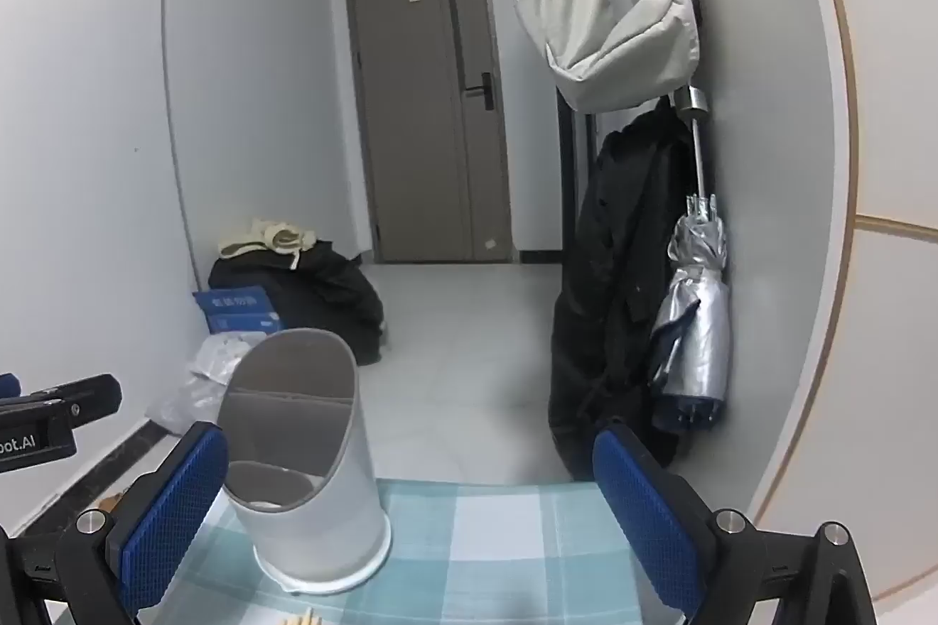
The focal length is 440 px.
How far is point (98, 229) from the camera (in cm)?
94.9
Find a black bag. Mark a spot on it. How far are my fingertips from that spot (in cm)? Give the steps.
Where the fingertips would meet: pixel (417, 419), depth ≈ 12.9 cm
Black bag: pixel (328, 295), depth ≈ 140.2 cm
Ahead = object depth - fingertip depth = 140.2 - 12.9 = 127.3 cm
Right of the fingertips ≈ -27.8 cm
Down from the fingertips ≈ -5.0 cm
Straight-line distance = √(ahead² + right² + down²) = √(127.3² + (-27.8)² + (-5.0)²) = 130.4 cm
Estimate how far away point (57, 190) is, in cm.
80.8
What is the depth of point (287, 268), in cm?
134.0
